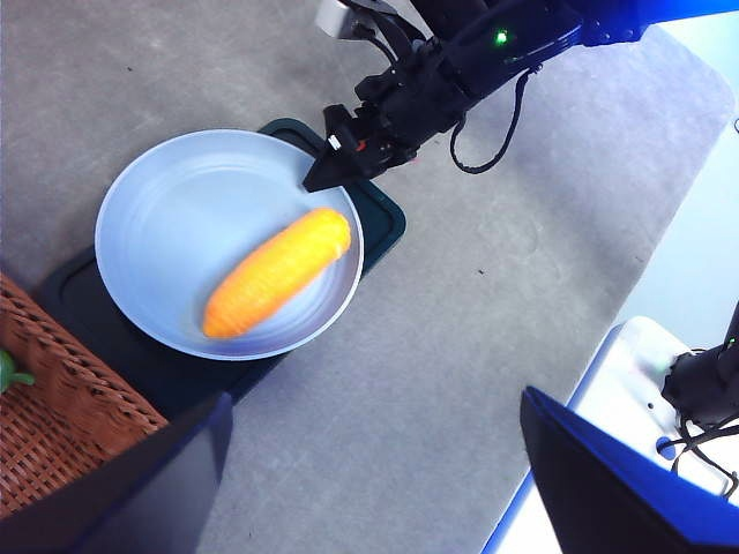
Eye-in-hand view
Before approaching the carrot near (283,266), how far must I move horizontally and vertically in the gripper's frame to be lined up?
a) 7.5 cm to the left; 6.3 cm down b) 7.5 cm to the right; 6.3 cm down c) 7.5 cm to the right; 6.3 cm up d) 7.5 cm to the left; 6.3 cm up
a
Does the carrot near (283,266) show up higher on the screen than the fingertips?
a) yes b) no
a
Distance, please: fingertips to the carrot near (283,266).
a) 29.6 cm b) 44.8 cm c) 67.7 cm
a
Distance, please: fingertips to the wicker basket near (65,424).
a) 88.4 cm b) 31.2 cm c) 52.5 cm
b
